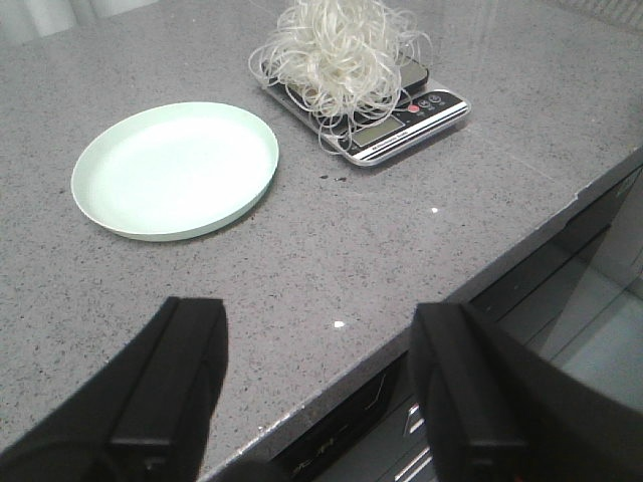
camera proximity the surface at x=123, y=37 vs the surface at x=166, y=111 = surface at x=166, y=111
estimated depth of the surface at x=76, y=316 (metres) = 0.362
farther item, the surface at x=278, y=325 vs the surface at x=56, y=429 = surface at x=278, y=325
